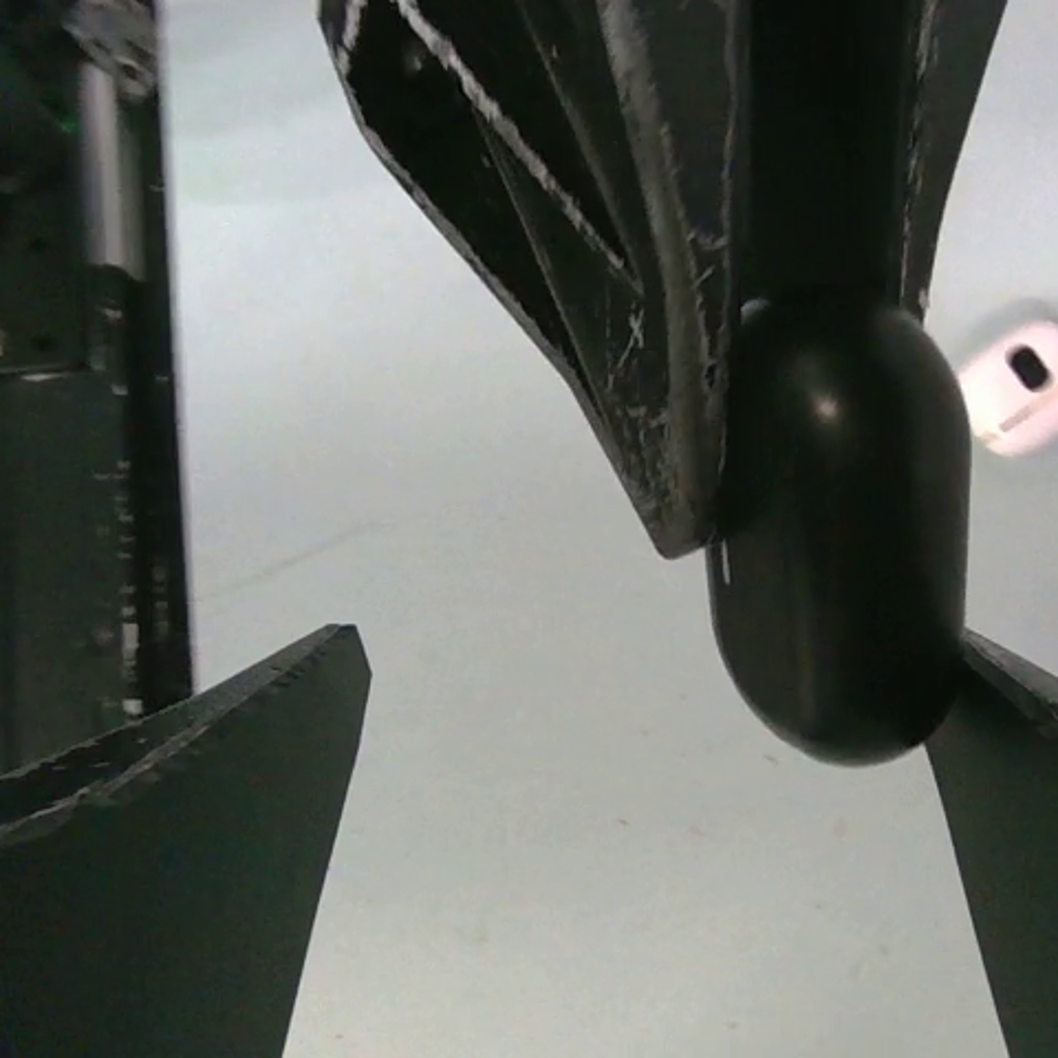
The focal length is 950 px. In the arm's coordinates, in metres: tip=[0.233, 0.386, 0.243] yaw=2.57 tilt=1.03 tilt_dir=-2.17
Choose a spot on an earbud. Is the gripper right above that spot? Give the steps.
Earbud: pixel (838, 549)
Going straight down, the gripper lands at: (609, 658)
Gap right in the picture ≈ 0.022 m
Gap up in the picture ≈ 0.010 m
Picture right, in the arm's axes = (cos(yaw), sin(yaw)) = (cos(2.57), sin(2.57)) = (-0.841, 0.541)
Picture up, in the arm's axes = (-sin(yaw), cos(yaw)) = (-0.541, -0.841)
Move = gap right · picture right + gap up · picture up = 0.022 · (-0.841, 0.541) + 0.010 · (-0.541, -0.841) = (-0.024, 0.003) m
Goal = tip + move = (0.233, 0.386) + (-0.024, 0.003) = (0.209, 0.389) m
Length of the move = √((-0.024)² + 0.003²) = 0.024 m
Lined up (within 0.02 m)? 0.024 ≥ 0.02, so no
